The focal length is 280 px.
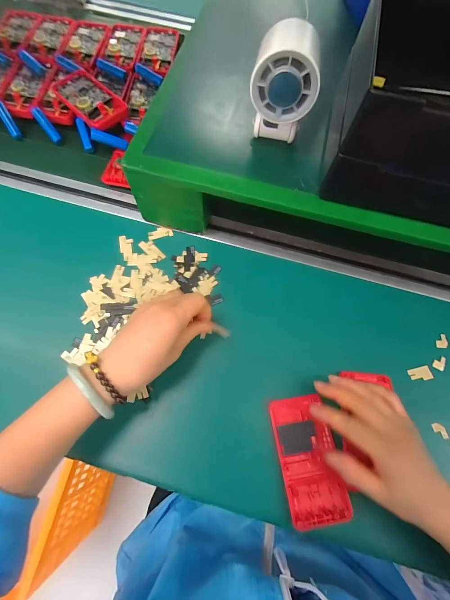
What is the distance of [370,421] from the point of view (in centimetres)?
26.3

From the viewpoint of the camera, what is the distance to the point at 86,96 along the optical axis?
0.433 m

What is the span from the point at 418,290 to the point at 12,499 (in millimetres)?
487

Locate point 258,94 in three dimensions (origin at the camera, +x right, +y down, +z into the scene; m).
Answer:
(0.032, -0.193, 0.267)

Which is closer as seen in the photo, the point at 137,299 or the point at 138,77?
the point at 137,299

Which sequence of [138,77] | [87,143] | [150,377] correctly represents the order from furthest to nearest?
[138,77] > [87,143] > [150,377]

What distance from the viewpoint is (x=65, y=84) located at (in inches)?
17.48

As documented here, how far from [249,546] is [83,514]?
0.642 m

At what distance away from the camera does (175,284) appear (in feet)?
1.232

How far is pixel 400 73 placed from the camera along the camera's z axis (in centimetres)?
33.2

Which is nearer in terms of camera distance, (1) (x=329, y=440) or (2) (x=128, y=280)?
(1) (x=329, y=440)

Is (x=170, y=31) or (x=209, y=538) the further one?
(x=170, y=31)

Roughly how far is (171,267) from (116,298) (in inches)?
3.21

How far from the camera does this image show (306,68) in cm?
24.3

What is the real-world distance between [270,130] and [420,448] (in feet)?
1.162

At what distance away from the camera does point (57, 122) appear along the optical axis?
0.448 meters

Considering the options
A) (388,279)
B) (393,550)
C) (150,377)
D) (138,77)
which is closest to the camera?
(150,377)

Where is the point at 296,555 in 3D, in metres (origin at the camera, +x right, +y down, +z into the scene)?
(0.078, 0.278, 0.309)

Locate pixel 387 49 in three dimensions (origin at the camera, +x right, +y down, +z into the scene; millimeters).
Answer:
(189, -292, 331)

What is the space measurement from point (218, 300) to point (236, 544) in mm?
271

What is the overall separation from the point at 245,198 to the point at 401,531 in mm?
395

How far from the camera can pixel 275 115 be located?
281 mm

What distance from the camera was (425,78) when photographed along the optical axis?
31.7 cm
